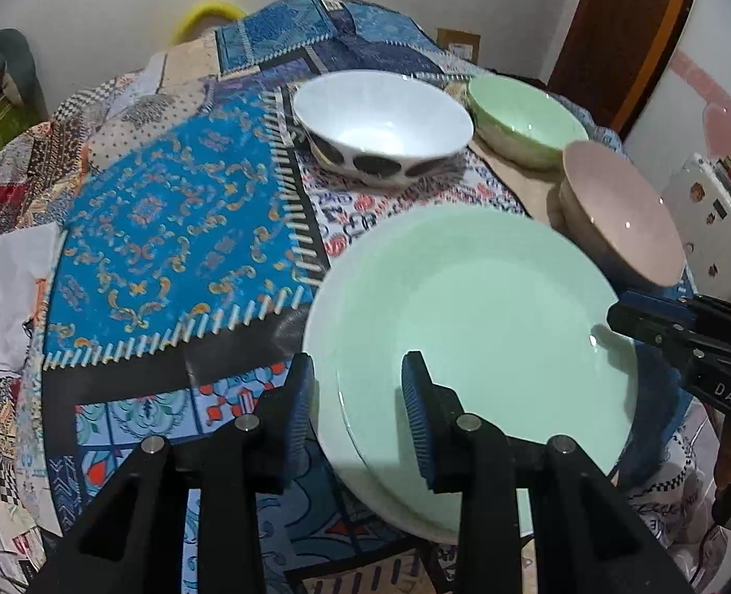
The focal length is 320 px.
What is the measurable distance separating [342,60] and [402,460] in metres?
0.567

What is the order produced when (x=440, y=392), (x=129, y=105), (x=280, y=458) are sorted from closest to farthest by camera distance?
(x=280, y=458) → (x=440, y=392) → (x=129, y=105)

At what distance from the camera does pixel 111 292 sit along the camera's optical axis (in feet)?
0.594

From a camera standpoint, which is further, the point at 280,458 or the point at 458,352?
the point at 458,352

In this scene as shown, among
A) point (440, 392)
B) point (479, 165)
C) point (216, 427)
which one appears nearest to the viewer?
point (440, 392)

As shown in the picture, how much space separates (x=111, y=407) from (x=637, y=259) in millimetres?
443

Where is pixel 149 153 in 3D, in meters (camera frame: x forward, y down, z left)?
(0.248, -0.143, 0.219)

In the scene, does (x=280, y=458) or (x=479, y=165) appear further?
(x=479, y=165)

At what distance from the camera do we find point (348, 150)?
19.3 centimetres

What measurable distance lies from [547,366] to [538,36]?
2367 millimetres

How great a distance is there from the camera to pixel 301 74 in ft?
1.483

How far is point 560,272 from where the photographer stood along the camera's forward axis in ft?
0.552

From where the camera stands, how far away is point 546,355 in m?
0.148

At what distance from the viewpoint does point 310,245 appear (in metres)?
0.197

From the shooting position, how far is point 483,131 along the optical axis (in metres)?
0.274

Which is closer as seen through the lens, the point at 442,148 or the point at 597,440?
the point at 597,440

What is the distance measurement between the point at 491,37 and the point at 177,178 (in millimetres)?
2049

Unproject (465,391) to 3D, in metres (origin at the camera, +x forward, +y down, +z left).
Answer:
(0.136, 0.043, -0.045)

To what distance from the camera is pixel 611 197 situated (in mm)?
247

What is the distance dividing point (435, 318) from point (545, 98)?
13.53 inches

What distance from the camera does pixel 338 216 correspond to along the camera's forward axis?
0.206 m

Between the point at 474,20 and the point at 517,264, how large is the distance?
193.4 cm

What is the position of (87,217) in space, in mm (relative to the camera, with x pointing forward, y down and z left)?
(207, -69, 257)
